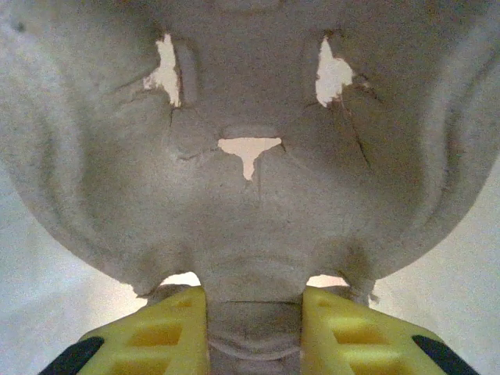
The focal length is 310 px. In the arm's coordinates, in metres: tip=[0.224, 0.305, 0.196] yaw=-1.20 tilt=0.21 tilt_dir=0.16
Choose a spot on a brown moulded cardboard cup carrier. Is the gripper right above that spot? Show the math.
Brown moulded cardboard cup carrier: at (250, 196)
Where the gripper would land: (255, 304)
Gap right in the picture: about 0.000 m
Gap up in the picture: about 0.031 m
Picture right, in the arm's axes = (cos(yaw), sin(yaw)) = (cos(-1.20), sin(-1.20)) = (0.362, -0.932)
Picture up, in the arm's axes = (-sin(yaw), cos(yaw)) = (0.932, 0.362)
Move = gap right * picture right + gap up * picture up = 0.000 * (0.362, -0.932) + 0.031 * (0.932, 0.362) = (0.029, 0.011) m
New position = tip + move = (0.224, 0.305) + (0.029, 0.011) = (0.253, 0.316) m
Distance to move = sqrt(0.029^2 + 0.011^2) = 0.031 m
Lined up (within 0.02 m)? 0.031 >= 0.02, so no
